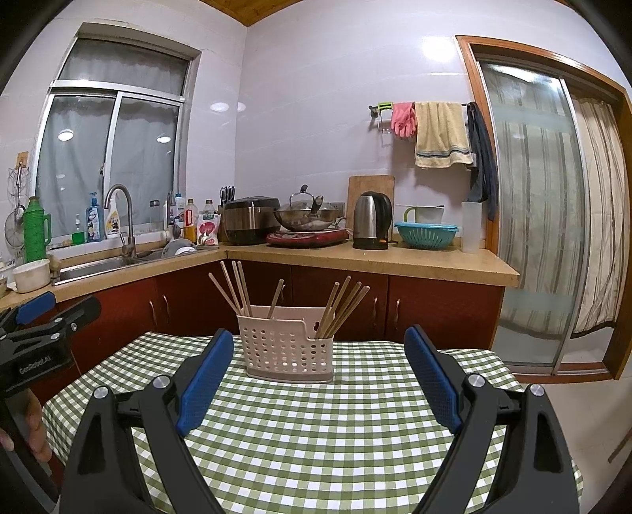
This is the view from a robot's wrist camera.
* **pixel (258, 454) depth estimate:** 27.1 cm.
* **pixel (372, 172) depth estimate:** 124.0 cm.
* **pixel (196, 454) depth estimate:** 24.9 cm.
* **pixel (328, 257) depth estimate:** 81.2 cm.
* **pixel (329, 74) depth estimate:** 121.6 cm.
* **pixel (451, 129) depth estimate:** 89.6 cm.
